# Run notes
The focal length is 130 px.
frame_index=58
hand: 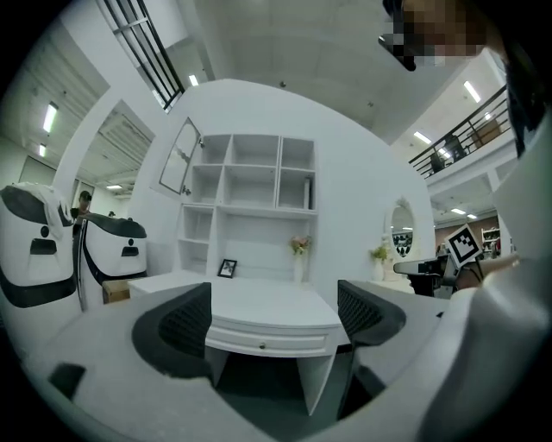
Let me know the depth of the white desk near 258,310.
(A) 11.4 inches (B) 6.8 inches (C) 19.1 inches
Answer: (C) 19.1 inches
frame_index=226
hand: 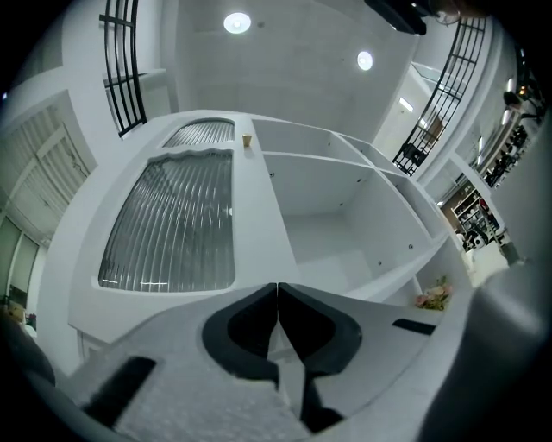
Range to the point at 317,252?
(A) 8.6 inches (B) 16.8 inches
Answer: (B) 16.8 inches
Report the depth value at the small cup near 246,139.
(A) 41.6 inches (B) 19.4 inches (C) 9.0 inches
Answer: (C) 9.0 inches
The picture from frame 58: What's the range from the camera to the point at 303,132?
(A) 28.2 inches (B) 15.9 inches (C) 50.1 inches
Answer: (C) 50.1 inches
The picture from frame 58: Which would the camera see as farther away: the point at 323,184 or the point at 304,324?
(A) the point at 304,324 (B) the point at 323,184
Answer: (B) the point at 323,184
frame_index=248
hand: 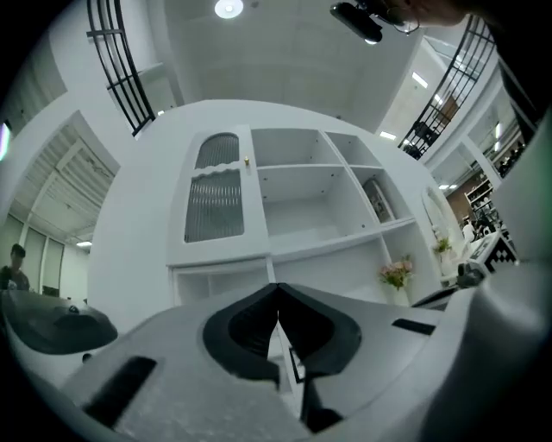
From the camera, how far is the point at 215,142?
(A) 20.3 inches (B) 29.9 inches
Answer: (A) 20.3 inches
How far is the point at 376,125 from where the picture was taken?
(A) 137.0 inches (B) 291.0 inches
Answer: (A) 137.0 inches
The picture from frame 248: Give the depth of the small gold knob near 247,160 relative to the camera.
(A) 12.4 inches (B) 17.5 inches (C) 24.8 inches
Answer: (B) 17.5 inches
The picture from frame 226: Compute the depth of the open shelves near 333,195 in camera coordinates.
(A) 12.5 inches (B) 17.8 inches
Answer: (B) 17.8 inches
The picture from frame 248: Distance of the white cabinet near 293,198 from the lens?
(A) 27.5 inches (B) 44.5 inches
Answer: (A) 27.5 inches
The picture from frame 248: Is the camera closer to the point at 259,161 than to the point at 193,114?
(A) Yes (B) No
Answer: (A) Yes
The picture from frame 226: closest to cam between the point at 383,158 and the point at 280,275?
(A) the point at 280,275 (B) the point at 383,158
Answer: (A) the point at 280,275
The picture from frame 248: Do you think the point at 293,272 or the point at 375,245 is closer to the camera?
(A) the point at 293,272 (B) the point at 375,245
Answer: (A) the point at 293,272
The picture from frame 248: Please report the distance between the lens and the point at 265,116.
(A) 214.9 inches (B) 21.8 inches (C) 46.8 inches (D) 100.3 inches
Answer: (C) 46.8 inches
